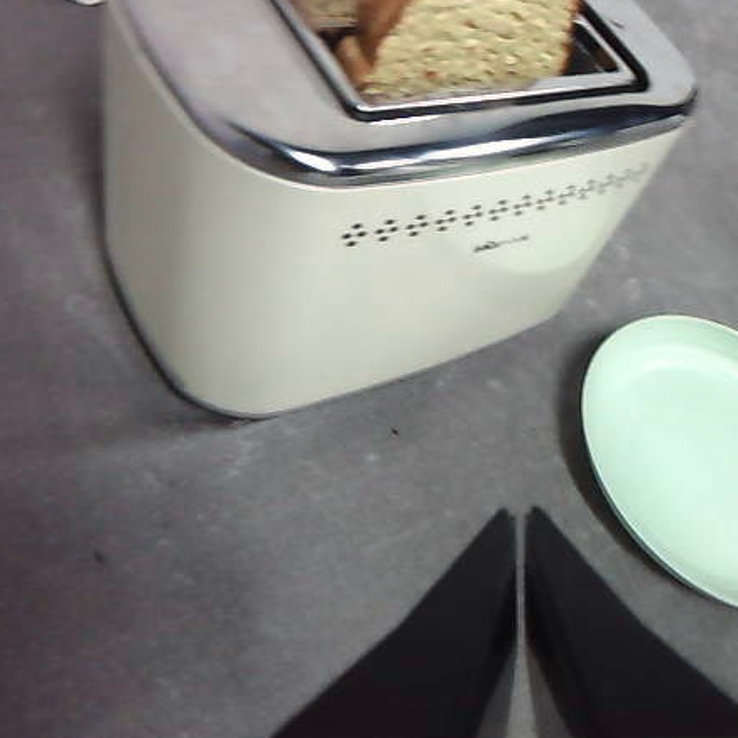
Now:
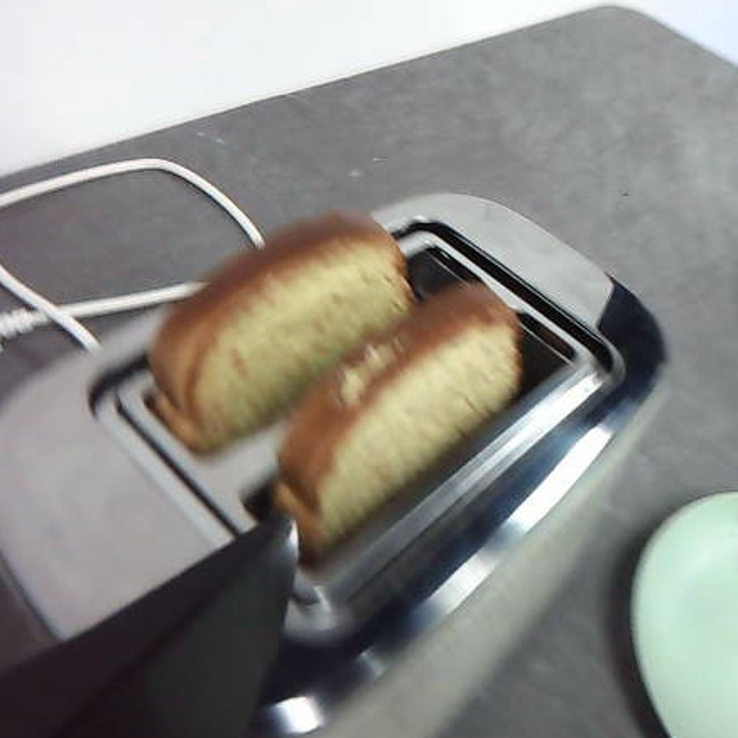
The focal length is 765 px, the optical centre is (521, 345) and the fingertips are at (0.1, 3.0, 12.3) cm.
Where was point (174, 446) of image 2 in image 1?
out of view
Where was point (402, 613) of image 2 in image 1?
[420, 151]
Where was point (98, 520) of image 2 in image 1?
out of view
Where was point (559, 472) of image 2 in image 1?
[578, 118]
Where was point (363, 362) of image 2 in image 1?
out of view
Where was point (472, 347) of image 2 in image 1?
out of view
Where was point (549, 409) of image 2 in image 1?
[583, 83]
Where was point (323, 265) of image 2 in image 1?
out of view
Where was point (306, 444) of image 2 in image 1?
out of view
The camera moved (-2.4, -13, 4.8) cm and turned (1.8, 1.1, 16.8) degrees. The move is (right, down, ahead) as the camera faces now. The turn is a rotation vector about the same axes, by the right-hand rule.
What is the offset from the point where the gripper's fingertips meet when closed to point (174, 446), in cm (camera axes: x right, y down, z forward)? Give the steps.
In image 1: out of view, so can't triangulate
Depth by eye ≈ 25.3 cm
Right of the camera = (x - centre x) * depth / focal length = (174 - 521) * 25.3 / 765 = -11.5 cm
Down from the camera = (y - centre y) * depth / focal length = (446 - 345) * 25.3 / 765 = 3.3 cm
From the fingertips = (right, down, depth) - fingertips = (-11.5, 3.3, 25.3) - (0.1, 3.0, 12.3) = (-11.6, 0.3, 13.0) cm
If I closed now, would that point be between the fingertips? no
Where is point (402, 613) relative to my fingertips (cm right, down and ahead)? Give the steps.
In image 1: (420, 151)
Lens distortion: small
Without the rotation = (420, 151) rotated by (-1.8, -1.1, -16.8) degrees = (358, 215)
Disparity in y = 215 - 613 = -398 px
Pixels from centre = 215 - 345 = -130 px
Depth = (focal length * move down - pixels from centre * move ahead) / disparity = (765 * (-13) - (-130) * 4.8) / (-398) = (-9945 - (-624)) / (-398) = -9321 / (-398) = 23.4 cm
Right of the camera = (x - centre x) * depth / focal length = (402 - 521) * 23.4 / 765 = -3.6 cm
Down from the camera = (y - centre y) * depth / focal length = (613 - 345) * 23.4 / 765 = 8.2 cm
From the fingertips = (right, down, depth) - fingertips = (-3.6, 8.2, 23.4) - (0.1, 3.0, 12.3) = (-3.7, 5.2, 11.1) cm
If I closed now, would that point be between the fingertips? no
